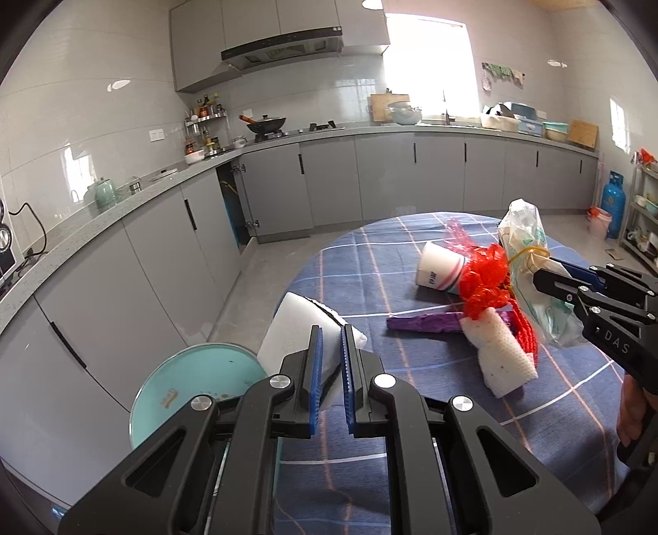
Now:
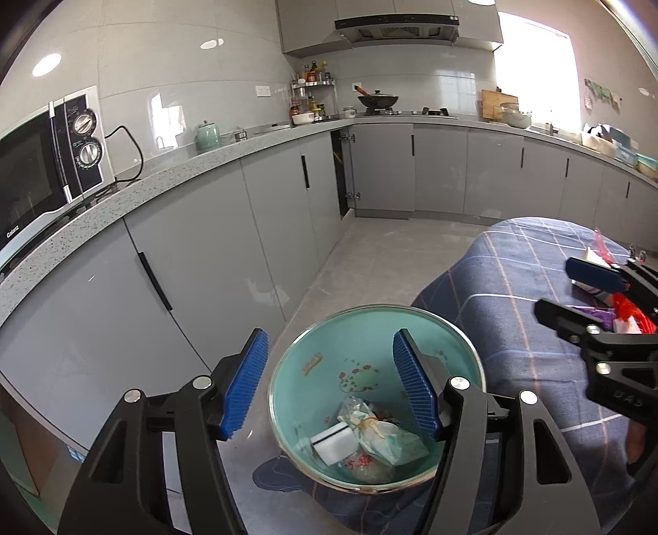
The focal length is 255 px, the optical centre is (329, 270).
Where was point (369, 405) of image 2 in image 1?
hidden
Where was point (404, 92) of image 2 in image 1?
[296, 111]
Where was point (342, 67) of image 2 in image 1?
[233, 96]
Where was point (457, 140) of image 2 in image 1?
[345, 150]
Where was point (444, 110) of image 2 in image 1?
[332, 122]
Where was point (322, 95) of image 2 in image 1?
[215, 128]
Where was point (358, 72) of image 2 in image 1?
[249, 99]
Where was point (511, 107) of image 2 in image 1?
[399, 106]
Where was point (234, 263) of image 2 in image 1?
[132, 316]
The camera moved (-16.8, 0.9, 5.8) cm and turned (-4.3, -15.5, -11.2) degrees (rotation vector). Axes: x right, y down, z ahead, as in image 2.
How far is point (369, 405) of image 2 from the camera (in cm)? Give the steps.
Same point in image 1: hidden, so can't triangulate
Depth by eye: about 38.1 cm
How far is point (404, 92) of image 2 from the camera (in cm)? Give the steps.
Same point in image 1: (296, 111)
Lens distortion: too large to triangulate
Depth by eye: about 174.2 cm
